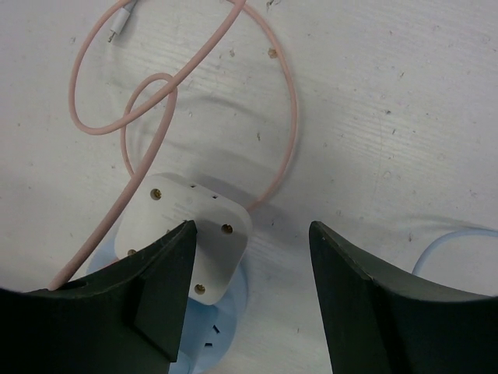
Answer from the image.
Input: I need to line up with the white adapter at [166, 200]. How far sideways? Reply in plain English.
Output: About 4.2 centimetres to the left.
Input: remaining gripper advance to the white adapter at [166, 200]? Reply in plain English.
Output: The white adapter at [166, 200] is 1.2 centimetres ahead.
